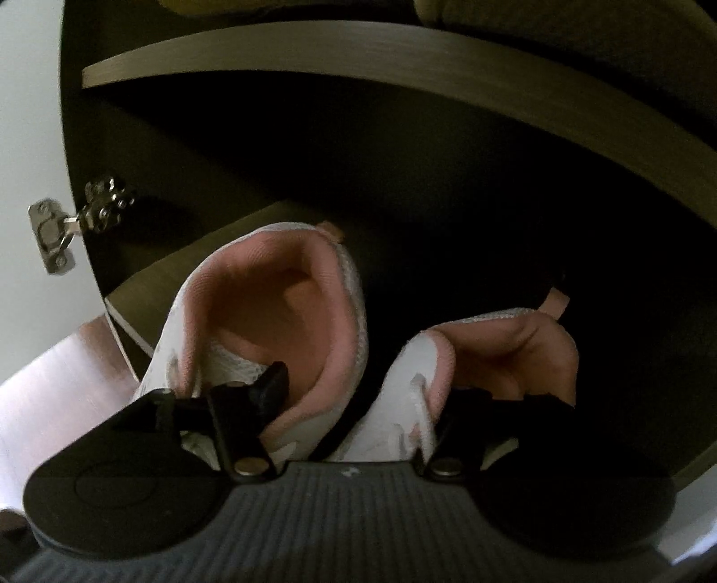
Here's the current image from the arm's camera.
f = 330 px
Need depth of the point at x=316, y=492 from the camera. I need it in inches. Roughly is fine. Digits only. 2
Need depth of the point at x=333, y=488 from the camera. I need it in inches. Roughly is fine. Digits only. 2
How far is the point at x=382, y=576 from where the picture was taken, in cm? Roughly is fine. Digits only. 3
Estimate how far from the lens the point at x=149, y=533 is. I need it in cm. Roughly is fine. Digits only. 3
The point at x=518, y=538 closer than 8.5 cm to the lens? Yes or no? Yes.
